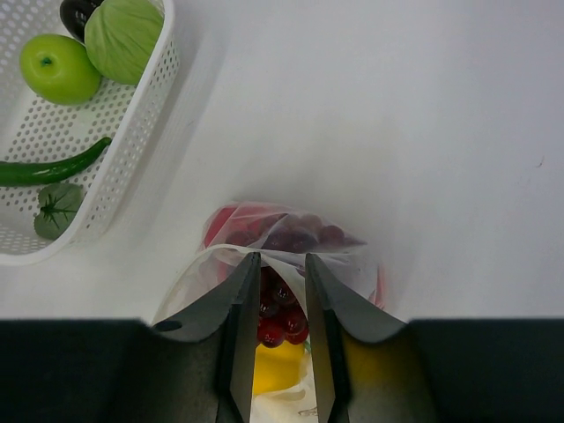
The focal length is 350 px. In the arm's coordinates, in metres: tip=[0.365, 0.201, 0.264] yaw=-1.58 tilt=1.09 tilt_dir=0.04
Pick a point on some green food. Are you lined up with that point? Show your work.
Green food: at (122, 31)
Where the gripper would land, going straight down: (306, 278)
Offset right in the picture ≈ -0.191 m
Offset up in the picture ≈ 0.266 m
Picture right, in the arm's axes = (cos(yaw), sin(yaw)) = (cos(-1.58), sin(-1.58)) = (-0.009, -1.000)
Picture up, in the arm's axes = (-sin(yaw), cos(yaw)) = (1.000, -0.009)
Move = offset right · picture right + offset up · picture up = -0.191 · (-0.009, -1.000) + 0.266 · (1.000, -0.009) = (0.268, 0.189) m
Target = tip + move = (0.365, 0.201) + (0.268, 0.189) = (0.633, 0.390) m
Length of the move = √(0.268² + 0.189²) = 0.328 m
Lined up (within 0.02 m)? 0.328 ≥ 0.02, so no
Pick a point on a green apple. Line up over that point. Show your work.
Green apple: at (57, 70)
Where the gripper would land, going straight down: (306, 278)
Offset right in the picture ≈ -0.274 m
Offset up in the picture ≈ 0.234 m
Picture right, in the arm's axes = (cos(yaw), sin(yaw)) = (cos(-1.58), sin(-1.58)) = (-0.009, -1.000)
Picture up, in the arm's axes = (-sin(yaw), cos(yaw)) = (1.000, -0.009)
Move = offset right · picture right + offset up · picture up = -0.274 · (-0.009, -1.000) + 0.234 · (1.000, -0.009) = (0.236, 0.272) m
Target = tip + move = (0.365, 0.201) + (0.236, 0.272) = (0.601, 0.473) m
Length of the move = √(0.236² + 0.272²) = 0.360 m
Already lined up (within 0.02 m)? 0.360 ≥ 0.02, so no
